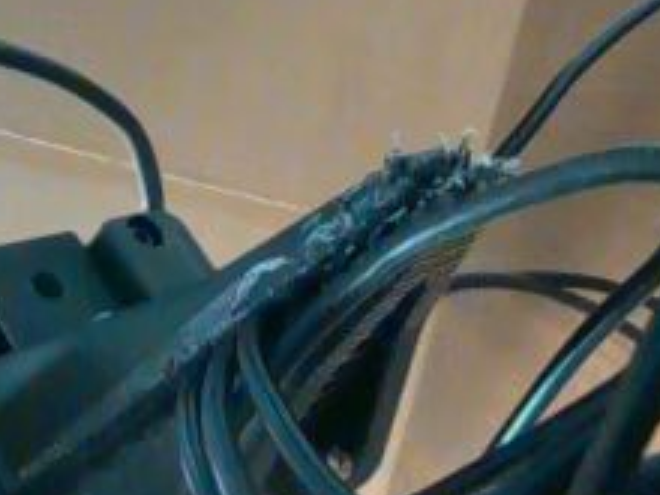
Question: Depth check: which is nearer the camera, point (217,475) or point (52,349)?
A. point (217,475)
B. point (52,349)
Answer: A. point (217,475)

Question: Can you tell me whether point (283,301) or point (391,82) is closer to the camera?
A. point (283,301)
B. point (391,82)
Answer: A. point (283,301)

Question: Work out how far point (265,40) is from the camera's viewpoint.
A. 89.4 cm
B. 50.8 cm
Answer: A. 89.4 cm

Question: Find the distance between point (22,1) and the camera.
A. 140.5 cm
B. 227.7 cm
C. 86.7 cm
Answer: C. 86.7 cm

